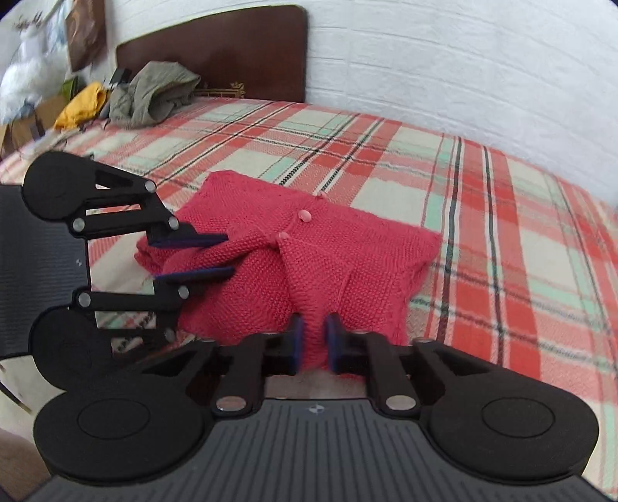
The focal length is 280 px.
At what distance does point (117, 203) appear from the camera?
143 millimetres

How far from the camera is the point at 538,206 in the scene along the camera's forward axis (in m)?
0.359

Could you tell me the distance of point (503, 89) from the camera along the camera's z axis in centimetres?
41.5

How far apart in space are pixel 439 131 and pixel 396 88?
0.128 m

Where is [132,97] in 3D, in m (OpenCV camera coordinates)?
(-0.506, -0.415, 0.593)

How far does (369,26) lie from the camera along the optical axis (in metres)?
0.463

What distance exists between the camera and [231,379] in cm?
6.7

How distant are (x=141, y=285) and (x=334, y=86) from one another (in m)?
0.569

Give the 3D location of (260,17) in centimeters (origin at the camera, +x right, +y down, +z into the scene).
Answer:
(-13.9, -56.3, 52.6)

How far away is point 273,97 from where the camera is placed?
643 mm

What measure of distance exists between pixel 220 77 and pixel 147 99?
0.227 metres

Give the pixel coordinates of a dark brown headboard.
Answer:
(232,50)

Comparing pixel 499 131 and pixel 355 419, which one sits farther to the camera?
pixel 499 131

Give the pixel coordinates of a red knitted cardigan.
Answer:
[340,246]

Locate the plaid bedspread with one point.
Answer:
(482, 216)

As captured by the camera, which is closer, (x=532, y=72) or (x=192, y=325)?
(x=192, y=325)

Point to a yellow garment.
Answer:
(81, 104)

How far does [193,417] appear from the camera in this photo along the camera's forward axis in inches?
1.89

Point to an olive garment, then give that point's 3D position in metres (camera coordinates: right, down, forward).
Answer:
(157, 93), at (-0.386, -0.377, 0.547)

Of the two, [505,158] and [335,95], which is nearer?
[505,158]

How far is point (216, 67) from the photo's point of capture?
2.157 ft

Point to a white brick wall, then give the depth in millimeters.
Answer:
[463,65], 428 millimeters

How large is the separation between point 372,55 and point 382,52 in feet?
0.076
